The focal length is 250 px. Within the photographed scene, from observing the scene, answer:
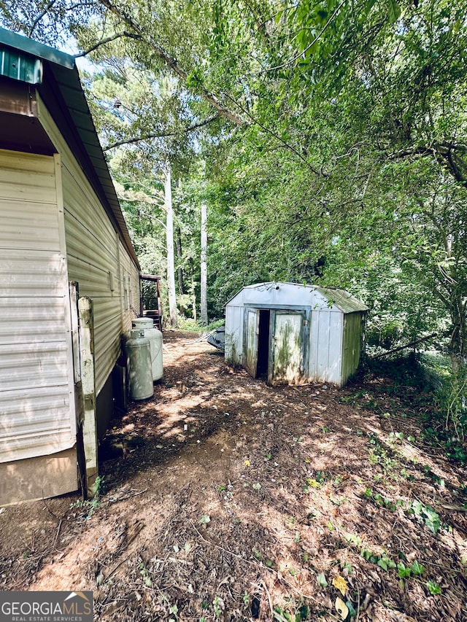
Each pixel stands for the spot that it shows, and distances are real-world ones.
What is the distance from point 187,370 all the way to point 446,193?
258 inches

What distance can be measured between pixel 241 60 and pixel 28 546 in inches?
251

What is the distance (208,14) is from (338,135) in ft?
8.93

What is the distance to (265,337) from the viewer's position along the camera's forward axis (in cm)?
777

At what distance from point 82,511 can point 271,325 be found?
4.80 meters

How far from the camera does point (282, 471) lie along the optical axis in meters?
2.88

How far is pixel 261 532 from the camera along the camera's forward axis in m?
2.08

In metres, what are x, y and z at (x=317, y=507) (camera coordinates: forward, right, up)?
(2.39, 0.81, -1.91)

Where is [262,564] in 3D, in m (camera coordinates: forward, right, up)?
(1.82, 0.21, -1.88)

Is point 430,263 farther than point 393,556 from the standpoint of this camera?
Yes

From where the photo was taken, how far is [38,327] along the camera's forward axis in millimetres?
2098

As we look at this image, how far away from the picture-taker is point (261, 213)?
5527 mm

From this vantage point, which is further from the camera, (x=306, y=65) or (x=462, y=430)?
(x=462, y=430)

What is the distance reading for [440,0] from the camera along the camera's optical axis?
2.71m

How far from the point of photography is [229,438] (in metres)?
3.53

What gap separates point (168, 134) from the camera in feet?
19.7

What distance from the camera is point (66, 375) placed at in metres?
2.20

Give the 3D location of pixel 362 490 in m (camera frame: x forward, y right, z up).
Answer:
(2.63, 1.38, -1.93)

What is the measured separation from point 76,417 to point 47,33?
7067mm

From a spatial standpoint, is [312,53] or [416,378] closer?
[312,53]

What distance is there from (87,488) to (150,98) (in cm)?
777

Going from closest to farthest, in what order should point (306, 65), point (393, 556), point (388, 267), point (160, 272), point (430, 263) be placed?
point (393, 556), point (306, 65), point (430, 263), point (388, 267), point (160, 272)

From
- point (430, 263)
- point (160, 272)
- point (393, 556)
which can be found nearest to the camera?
point (393, 556)
